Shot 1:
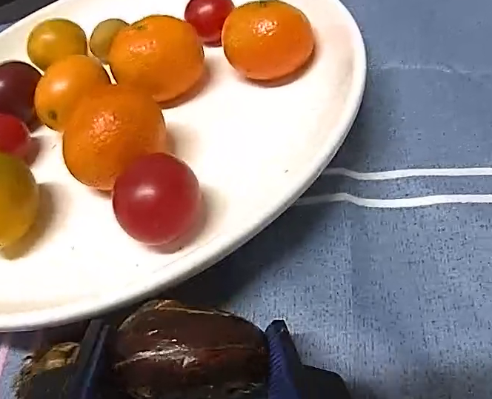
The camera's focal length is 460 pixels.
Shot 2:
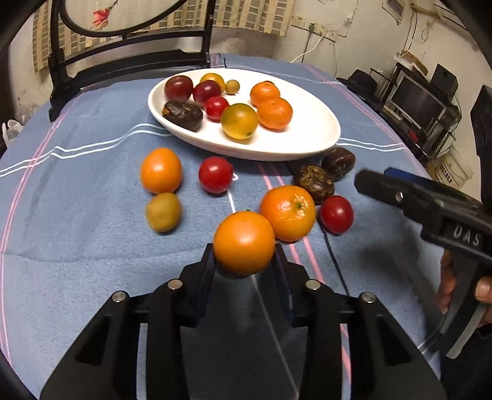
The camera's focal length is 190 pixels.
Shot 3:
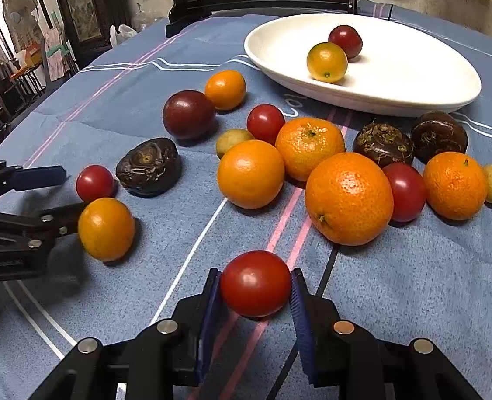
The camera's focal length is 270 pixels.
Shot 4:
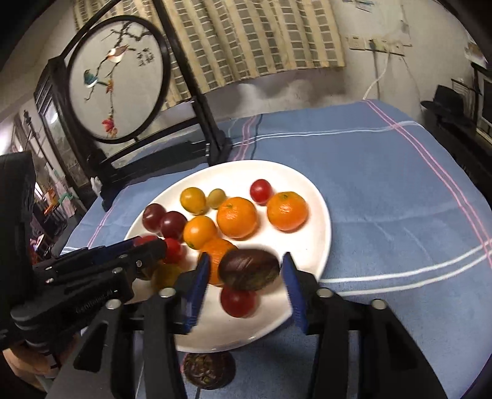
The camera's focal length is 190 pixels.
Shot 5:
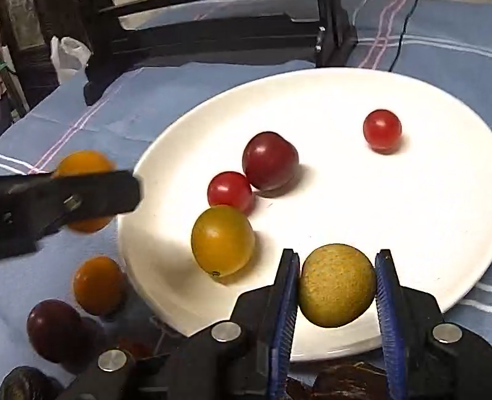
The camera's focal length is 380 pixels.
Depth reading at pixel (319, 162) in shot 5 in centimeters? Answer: 27.9 cm
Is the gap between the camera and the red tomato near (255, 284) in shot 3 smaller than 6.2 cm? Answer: Nope
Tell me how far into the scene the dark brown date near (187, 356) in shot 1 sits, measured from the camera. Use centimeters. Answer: 10.4 cm
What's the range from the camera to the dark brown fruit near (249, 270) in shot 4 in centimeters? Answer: 10.8 cm
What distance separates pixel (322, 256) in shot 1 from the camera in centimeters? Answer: 15.4 cm
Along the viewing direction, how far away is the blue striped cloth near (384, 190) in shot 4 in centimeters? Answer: 19.9 cm
